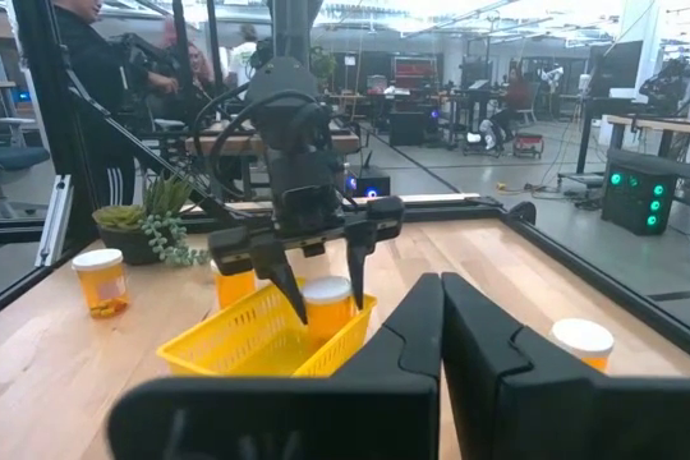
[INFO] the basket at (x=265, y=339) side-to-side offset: 5.4 inches to the left
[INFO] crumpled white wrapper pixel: not in this picture
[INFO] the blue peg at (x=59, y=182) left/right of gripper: not visible
